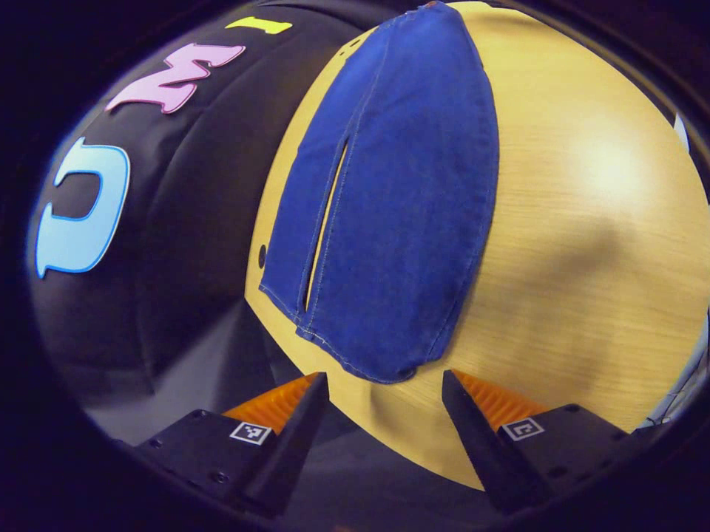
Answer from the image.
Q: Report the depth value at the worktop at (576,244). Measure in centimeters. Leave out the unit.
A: 8.4
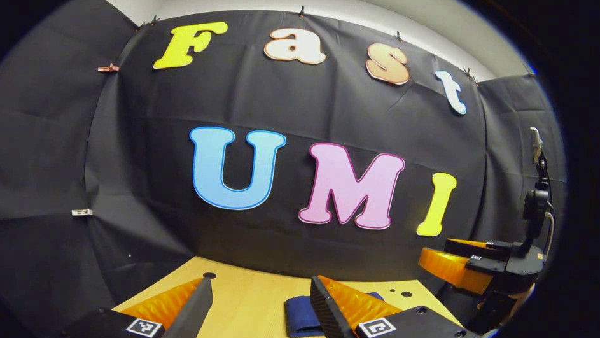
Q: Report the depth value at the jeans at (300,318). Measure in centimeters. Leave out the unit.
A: 48.4
